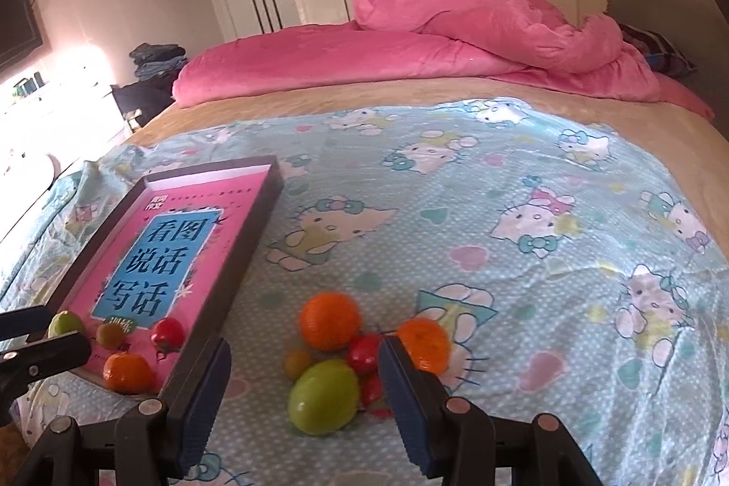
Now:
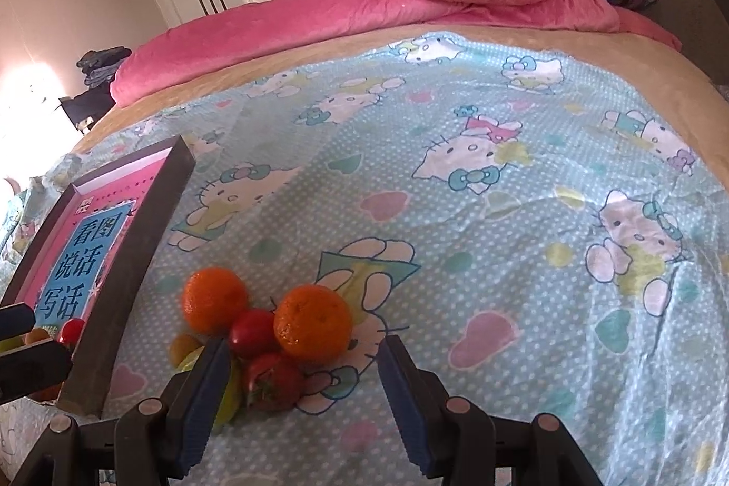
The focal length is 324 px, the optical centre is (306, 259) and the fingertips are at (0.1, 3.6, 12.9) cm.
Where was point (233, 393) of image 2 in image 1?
[354, 403]
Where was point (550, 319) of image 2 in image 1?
[587, 361]
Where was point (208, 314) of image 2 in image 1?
[330, 333]
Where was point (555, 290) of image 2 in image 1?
[592, 340]
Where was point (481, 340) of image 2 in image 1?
[540, 372]
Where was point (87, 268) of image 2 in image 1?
[171, 268]
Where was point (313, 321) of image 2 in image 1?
[430, 348]
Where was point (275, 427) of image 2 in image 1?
[383, 432]
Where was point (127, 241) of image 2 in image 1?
[233, 252]
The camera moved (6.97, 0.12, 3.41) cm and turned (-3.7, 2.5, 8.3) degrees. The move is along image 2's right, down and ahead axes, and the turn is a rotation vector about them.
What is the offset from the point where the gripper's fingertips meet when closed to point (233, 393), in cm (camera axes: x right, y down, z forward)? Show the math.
Match in image 1: (354, 403)
Lens distortion: too large to triangulate
Depth ≈ 15.1 cm
Right of the camera ≈ -3.7 cm
Down from the camera ≈ 6.7 cm
From the fingertips = (right, down, depth) − fingertips = (-3.7, 6.7, 15.1) − (0.1, 3.6, 12.9) = (-3.8, 3.1, 2.2) cm
Between the fingers? no
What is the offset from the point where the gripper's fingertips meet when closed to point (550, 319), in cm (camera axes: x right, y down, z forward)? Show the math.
Match in image 1: (587, 361)
Lens distortion: too large to triangulate
Depth ≈ 12.9 cm
Right of the camera ≈ 12.4 cm
Down from the camera ≈ 3.0 cm
From the fingertips = (right, down, depth) − fingertips = (12.4, 3.0, 12.9) − (0.1, 3.6, 12.9) = (12.3, -0.6, 0.0) cm
Between the fingers? no
